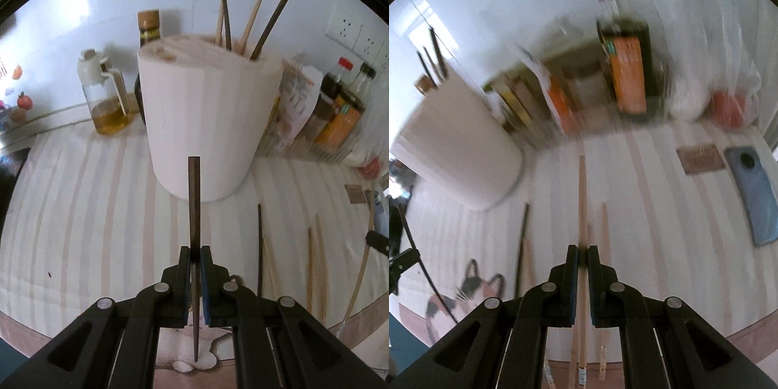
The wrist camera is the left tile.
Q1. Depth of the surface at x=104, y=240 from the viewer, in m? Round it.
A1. Roughly 0.24 m.

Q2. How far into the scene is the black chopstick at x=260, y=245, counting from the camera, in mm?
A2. Roughly 250 mm.

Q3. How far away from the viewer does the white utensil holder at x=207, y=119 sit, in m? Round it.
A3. Roughly 0.15 m.

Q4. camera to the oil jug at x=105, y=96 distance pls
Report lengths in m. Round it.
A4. Roughly 0.27 m.

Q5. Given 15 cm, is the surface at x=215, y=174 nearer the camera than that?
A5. Nope.

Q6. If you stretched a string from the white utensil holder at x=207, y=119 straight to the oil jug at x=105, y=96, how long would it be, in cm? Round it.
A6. Roughly 24 cm.

